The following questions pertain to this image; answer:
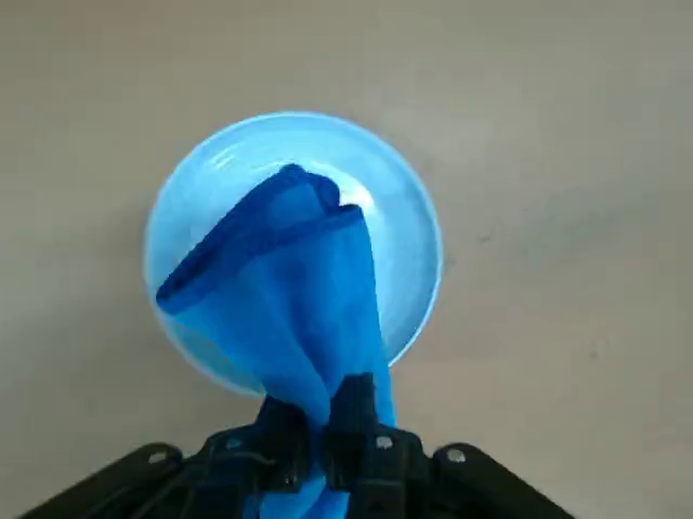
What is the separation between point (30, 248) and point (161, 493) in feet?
0.908

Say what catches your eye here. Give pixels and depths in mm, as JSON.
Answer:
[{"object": "plastic plate", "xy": [407, 233], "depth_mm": 301}, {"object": "blue cloth", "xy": [287, 293], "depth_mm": 129}]

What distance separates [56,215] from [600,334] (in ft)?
1.381

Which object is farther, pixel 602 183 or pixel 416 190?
pixel 602 183

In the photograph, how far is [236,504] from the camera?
78 millimetres

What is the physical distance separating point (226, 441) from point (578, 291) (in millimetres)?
313

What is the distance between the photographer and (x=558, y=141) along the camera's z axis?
311 mm

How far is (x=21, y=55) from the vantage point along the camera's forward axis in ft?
0.881

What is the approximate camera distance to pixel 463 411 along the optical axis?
13.37 inches

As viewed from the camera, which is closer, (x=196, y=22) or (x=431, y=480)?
(x=431, y=480)

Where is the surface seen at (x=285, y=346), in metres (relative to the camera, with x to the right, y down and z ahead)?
(-0.019, 0.025, 0.125)

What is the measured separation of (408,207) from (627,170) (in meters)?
0.178

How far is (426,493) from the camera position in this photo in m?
0.090

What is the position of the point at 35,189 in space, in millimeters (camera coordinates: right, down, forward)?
(-214, -51, 282)

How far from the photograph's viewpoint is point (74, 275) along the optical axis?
294 millimetres

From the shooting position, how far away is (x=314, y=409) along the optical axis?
123 millimetres

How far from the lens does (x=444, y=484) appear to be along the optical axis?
9.1 centimetres

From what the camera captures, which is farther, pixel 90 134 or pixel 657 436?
pixel 657 436
